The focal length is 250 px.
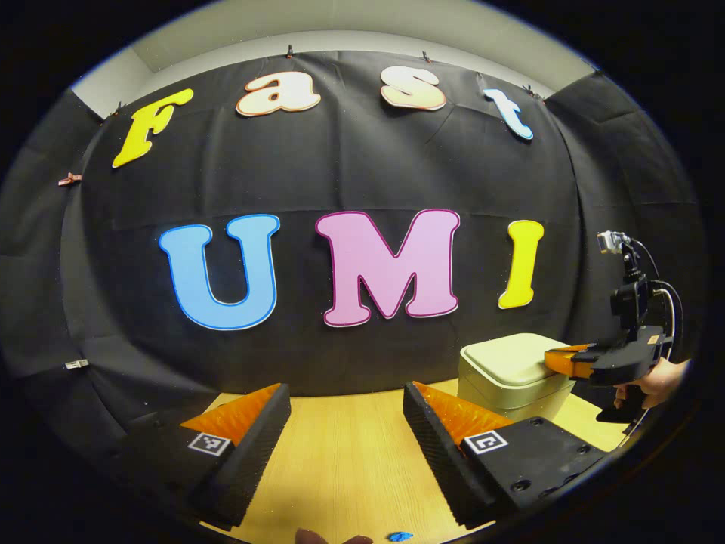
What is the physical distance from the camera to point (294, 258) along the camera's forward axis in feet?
1.75

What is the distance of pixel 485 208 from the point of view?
1.824ft

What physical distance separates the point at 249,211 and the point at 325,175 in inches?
7.86

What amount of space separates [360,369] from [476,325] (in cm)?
34.9

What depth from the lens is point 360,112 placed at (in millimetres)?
501

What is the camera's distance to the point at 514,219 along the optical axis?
1.846 ft

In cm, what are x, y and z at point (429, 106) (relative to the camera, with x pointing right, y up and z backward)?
(20.5, 52.9, -51.3)

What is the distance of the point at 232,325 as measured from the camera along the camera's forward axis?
0.53 metres

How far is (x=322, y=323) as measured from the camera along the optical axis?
58.0 cm

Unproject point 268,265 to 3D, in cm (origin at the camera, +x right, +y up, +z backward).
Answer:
(-21.4, 1.8, -52.3)

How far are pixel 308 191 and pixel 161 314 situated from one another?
55.5 cm

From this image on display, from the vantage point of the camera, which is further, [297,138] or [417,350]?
[417,350]

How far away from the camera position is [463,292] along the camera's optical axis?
0.58 m

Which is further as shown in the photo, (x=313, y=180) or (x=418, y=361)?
(x=418, y=361)

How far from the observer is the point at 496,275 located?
57.9 cm

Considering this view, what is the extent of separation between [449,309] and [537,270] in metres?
0.34

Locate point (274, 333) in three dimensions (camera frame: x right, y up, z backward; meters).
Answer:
(-0.224, -0.180, -0.573)

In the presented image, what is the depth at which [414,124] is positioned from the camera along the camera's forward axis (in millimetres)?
517

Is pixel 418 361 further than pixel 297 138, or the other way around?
pixel 418 361

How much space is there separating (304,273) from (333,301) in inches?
3.94

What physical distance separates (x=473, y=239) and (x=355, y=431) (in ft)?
2.11
